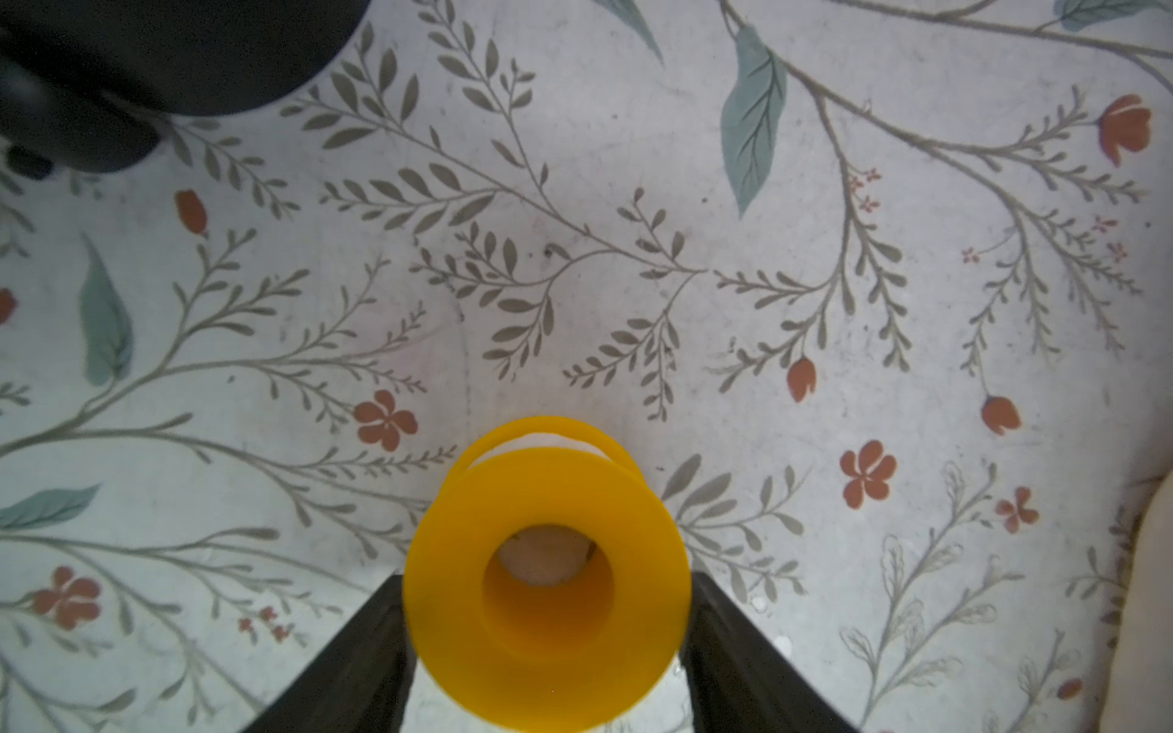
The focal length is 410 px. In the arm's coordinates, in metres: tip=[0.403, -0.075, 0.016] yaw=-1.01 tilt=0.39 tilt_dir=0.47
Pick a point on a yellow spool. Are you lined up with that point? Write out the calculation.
Yellow spool: at (572, 667)
Spot straight below the gripper: (558, 595)
Error right in the image ≈ 0.001 m
Error up in the image ≈ -0.003 m
Image right, in the arm's axes = (cos(yaw), sin(yaw)) = (cos(-1.01), sin(-1.01)) = (0.532, -0.847)
Image up, in the arm's axes = (-sin(yaw), cos(yaw)) = (0.847, 0.532)
Move = error right × image right + error up × image up = 0.001 × (0.532, -0.847) + (-0.003) × (0.847, 0.532) = (-0.002, -0.002) m
New position = tip + move = (0.403, -0.075) + (-0.002, -0.002) = (0.401, -0.077) m
Distance to move = √((-0.002)² + (-0.002)²) = 0.003 m
Lined up (within 0.02 m)? 0.003 < 0.02, so yes
